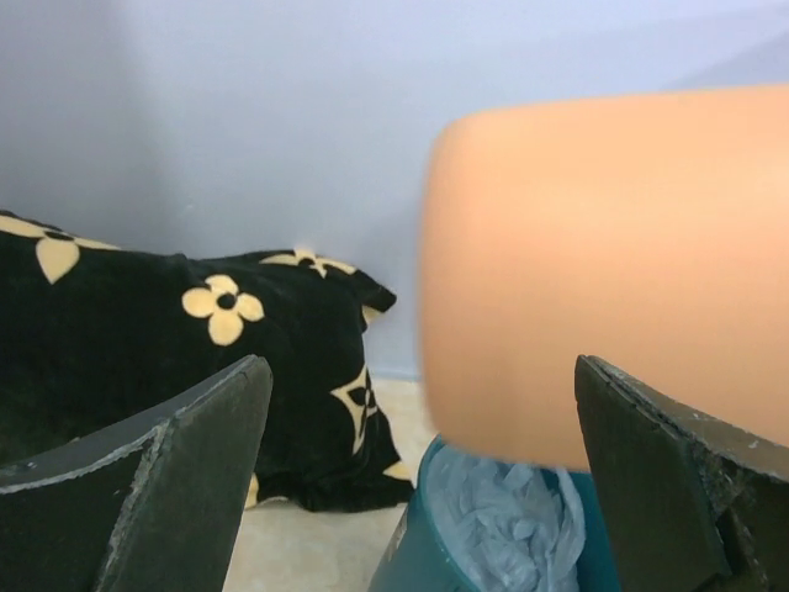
**Tell me the along-axis distance from the gripper's tips to the teal bucket at (417,566). Give it in centimetres. No need to be exact. Format: JSON**
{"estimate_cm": 5}

